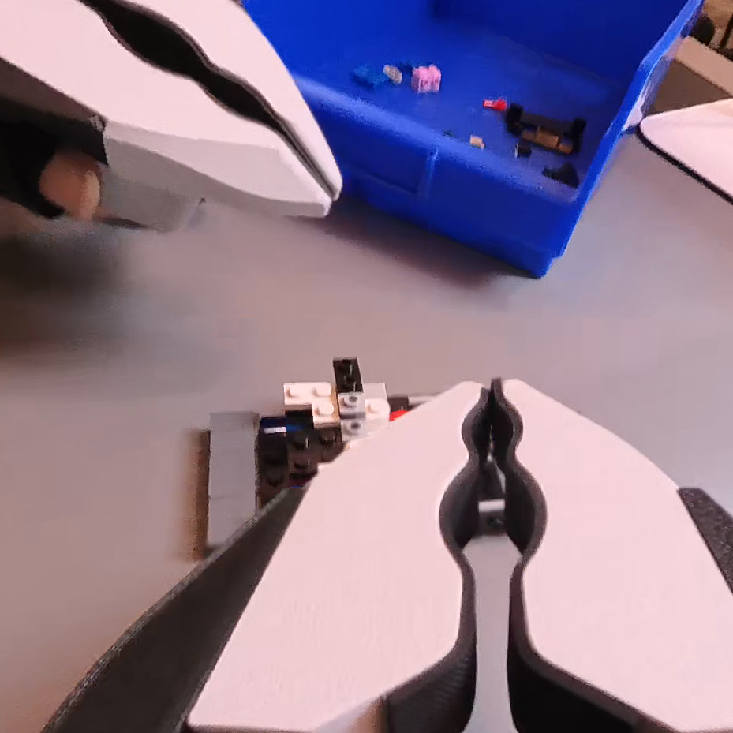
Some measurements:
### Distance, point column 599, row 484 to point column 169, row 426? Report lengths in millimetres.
163 mm

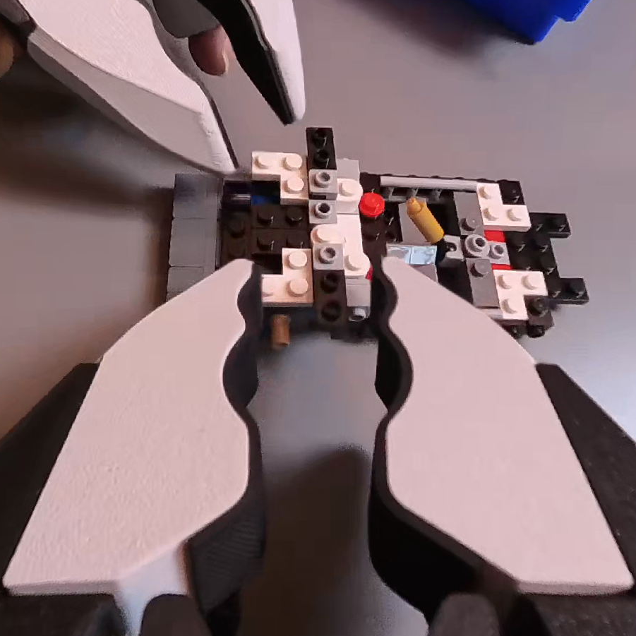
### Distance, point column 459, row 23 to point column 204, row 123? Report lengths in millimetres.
143 mm

